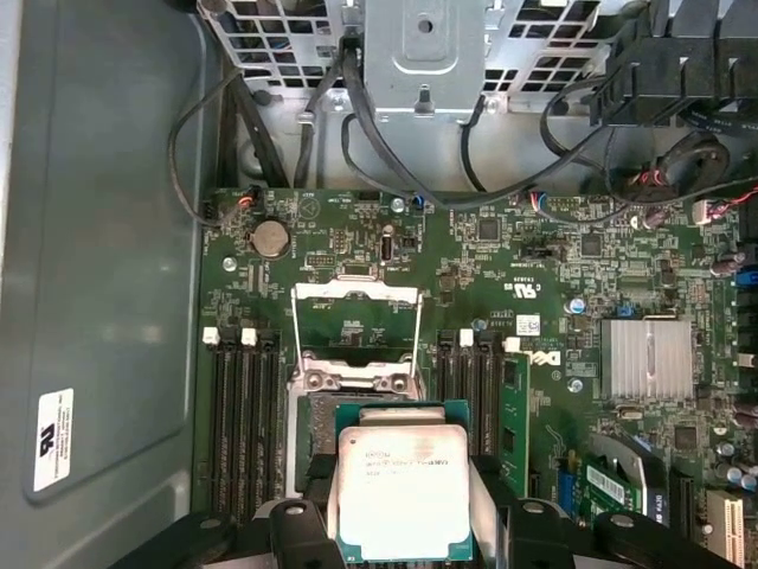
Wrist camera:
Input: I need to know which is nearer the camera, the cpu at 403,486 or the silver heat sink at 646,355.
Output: The cpu is the nearer one.
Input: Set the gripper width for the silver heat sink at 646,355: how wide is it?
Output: Roughly 4.7 cm.
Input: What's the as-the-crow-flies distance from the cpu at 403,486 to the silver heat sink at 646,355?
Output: roughly 16.8 cm
